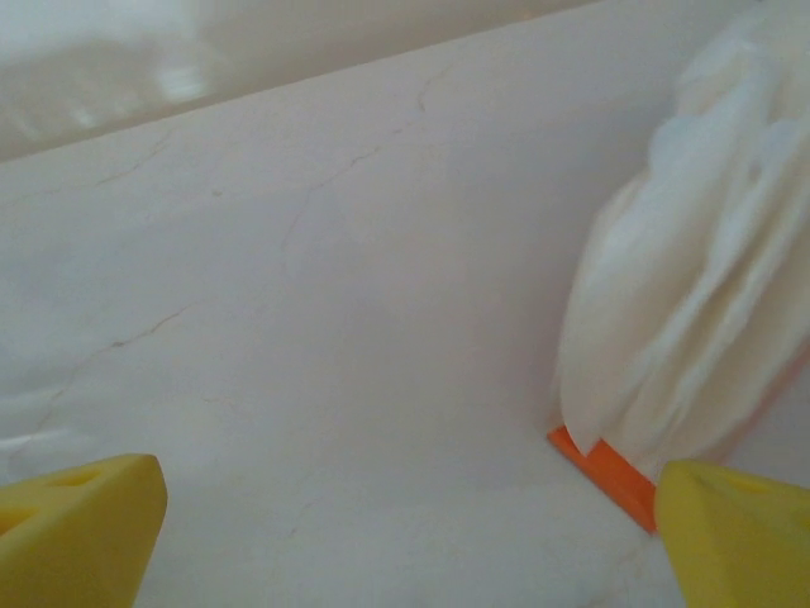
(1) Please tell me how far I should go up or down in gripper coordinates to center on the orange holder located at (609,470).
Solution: Move the gripper 0.074 metres down.
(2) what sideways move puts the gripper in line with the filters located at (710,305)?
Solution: 0.097 metres right.
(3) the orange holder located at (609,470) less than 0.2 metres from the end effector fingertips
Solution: Yes.
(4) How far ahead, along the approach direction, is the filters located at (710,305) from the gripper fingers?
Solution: Estimated 0.074 metres.
